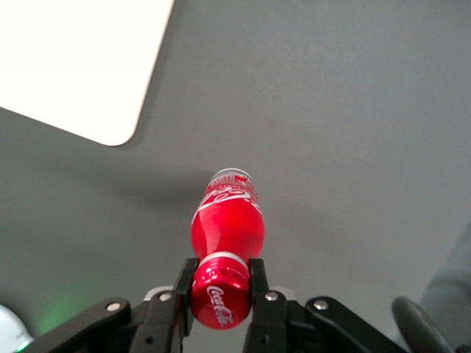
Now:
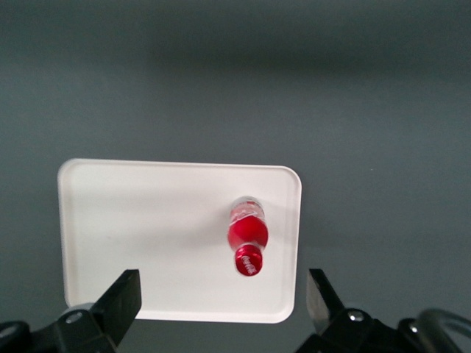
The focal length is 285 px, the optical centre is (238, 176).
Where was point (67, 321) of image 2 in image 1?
on the gripper
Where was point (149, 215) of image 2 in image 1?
out of view
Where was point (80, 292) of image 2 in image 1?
out of view
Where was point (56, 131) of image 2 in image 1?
out of view
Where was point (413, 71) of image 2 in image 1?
out of view
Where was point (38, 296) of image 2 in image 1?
out of view
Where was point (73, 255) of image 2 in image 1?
out of view
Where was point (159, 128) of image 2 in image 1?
out of view
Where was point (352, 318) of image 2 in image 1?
on the gripper
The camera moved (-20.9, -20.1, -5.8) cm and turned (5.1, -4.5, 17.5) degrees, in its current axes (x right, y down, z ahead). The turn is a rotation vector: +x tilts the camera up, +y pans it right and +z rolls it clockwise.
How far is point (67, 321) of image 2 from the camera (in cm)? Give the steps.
Same point in image 1: it moves with the camera, so can't triangulate
Depth by eye ≈ 9.4 cm
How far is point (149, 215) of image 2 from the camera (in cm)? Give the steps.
Same point in image 1: out of view, so can't triangulate
Depth by eye ≈ 42.7 cm
